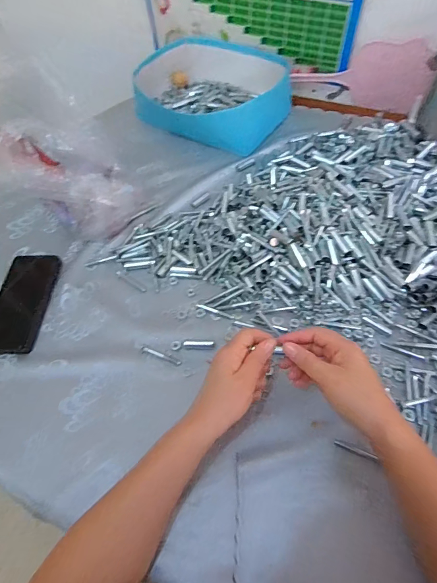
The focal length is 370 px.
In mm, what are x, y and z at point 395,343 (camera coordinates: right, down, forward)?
(229, 68, 476)

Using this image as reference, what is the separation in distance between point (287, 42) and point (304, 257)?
52.2 centimetres

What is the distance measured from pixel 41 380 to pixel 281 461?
1.020 ft

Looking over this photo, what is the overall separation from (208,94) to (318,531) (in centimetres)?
78.7

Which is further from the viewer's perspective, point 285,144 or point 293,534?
point 285,144

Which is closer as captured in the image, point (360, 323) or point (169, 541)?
point (169, 541)

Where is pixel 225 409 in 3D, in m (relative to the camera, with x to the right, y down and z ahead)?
(0.007, 0.119, 0.371)

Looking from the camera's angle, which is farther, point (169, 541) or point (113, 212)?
point (113, 212)

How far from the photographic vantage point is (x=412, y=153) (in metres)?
0.610

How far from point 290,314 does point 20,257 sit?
436mm

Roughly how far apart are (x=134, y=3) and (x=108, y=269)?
0.757 m

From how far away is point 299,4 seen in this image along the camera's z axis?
0.700 meters

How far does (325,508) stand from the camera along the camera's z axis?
0.386 m

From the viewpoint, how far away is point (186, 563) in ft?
1.172

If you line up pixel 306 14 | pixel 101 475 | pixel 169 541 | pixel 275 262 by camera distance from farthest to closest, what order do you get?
pixel 306 14, pixel 275 262, pixel 101 475, pixel 169 541

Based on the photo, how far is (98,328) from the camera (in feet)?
1.689

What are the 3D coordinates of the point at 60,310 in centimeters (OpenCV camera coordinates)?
(-23.0, 2.7, 53.3)

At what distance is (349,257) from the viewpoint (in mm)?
525

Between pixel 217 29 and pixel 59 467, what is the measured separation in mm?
873

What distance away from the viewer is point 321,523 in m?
0.378

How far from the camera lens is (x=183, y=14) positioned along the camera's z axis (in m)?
0.806

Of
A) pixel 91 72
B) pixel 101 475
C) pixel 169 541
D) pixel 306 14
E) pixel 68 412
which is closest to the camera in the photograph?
pixel 169 541

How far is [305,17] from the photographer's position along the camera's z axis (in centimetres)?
71.1
